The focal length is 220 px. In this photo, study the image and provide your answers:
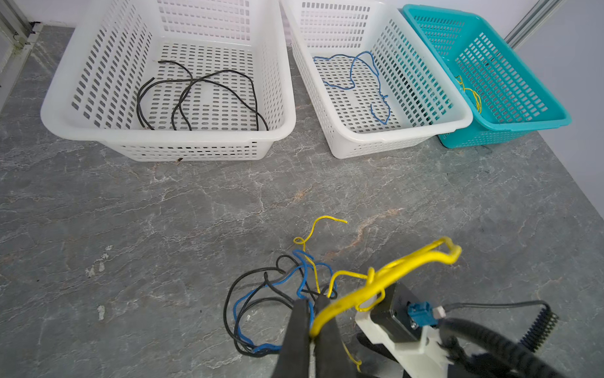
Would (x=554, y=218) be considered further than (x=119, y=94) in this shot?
Yes

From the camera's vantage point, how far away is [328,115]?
0.992ft

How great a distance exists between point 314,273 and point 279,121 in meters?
0.21

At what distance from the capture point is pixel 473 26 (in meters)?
0.56

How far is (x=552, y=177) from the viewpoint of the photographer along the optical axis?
50.6 cm

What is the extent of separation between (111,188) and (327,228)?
310 mm

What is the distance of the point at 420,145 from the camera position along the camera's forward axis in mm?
462

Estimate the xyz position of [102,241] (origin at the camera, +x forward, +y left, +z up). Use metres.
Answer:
(0.283, 0.250, -0.061)

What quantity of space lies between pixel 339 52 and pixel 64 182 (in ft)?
1.83

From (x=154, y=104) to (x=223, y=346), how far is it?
358mm

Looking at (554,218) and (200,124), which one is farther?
(554,218)

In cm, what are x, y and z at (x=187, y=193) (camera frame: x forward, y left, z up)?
(32.8, 16.7, -0.6)

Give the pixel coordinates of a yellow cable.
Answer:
(349, 298)

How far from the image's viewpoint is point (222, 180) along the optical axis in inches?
13.62

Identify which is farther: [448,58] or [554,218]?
[448,58]

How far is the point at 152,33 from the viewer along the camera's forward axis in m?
0.42

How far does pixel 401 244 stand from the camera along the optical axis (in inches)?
14.09

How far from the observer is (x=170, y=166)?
34.0cm
